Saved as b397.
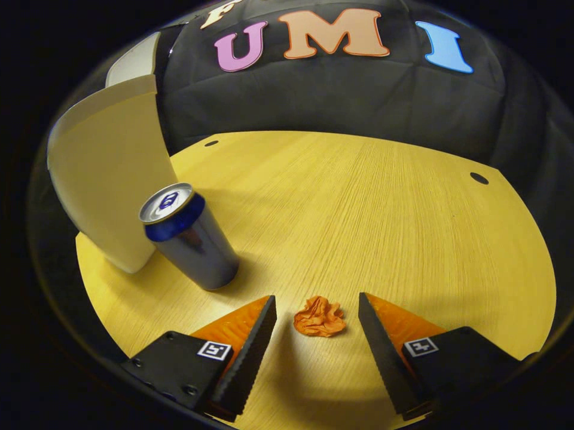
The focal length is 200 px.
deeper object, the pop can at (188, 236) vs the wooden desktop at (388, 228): the wooden desktop
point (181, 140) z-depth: 0.860 metres
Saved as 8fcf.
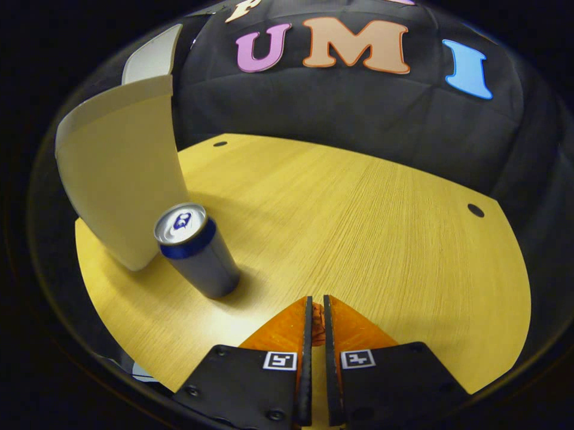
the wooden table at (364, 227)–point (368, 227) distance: 0.006 metres
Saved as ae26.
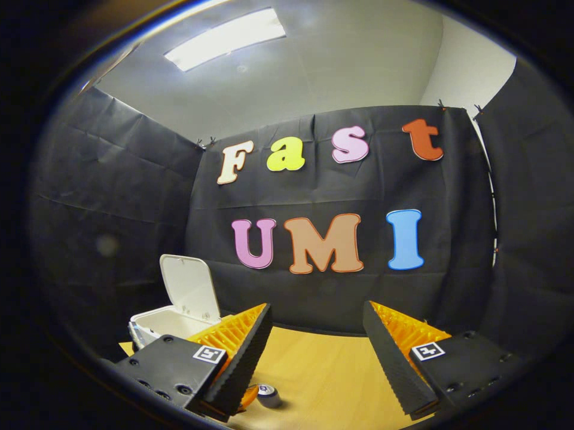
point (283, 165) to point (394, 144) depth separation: 0.252 metres
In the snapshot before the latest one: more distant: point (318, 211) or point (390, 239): point (318, 211)
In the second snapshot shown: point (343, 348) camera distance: 0.068 metres
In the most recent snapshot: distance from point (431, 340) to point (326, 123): 1.258 metres
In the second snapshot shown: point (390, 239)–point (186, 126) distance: 0.992 metres
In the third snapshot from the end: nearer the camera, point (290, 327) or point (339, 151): point (290, 327)
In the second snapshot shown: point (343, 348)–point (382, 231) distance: 0.231 metres
